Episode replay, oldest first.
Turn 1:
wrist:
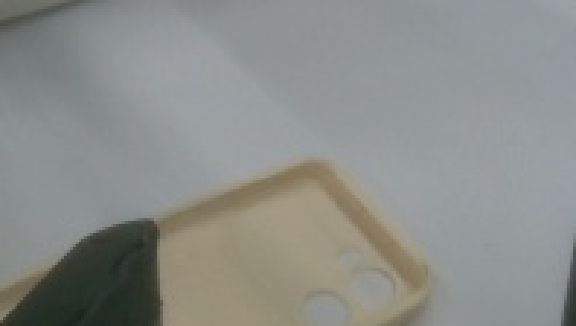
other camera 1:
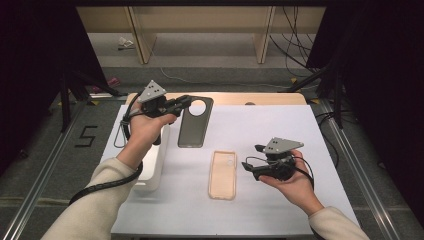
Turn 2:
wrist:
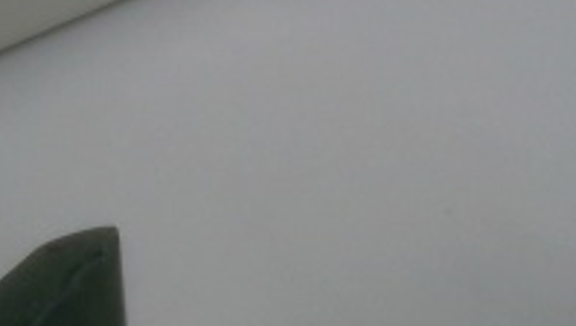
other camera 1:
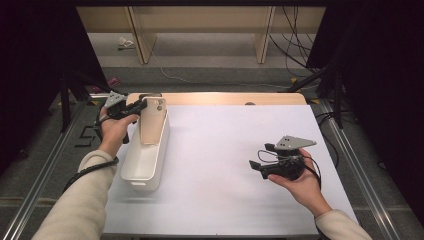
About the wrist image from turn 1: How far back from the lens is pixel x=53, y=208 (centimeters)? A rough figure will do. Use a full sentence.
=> Pixel x=53, y=208 has a depth from the camera of 25 cm.
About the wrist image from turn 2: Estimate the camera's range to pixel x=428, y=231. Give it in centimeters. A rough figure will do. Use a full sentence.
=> The distance from the camera to pixel x=428, y=231 comes out to 25 cm.
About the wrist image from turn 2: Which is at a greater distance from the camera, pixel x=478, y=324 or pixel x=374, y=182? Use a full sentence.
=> Of pixel x=478, y=324 and pixel x=374, y=182, the one farther from the camera is pixel x=374, y=182.
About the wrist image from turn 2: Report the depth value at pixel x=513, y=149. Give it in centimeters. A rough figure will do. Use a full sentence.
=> The distance between the lens and pixel x=513, y=149 is 28 cm.
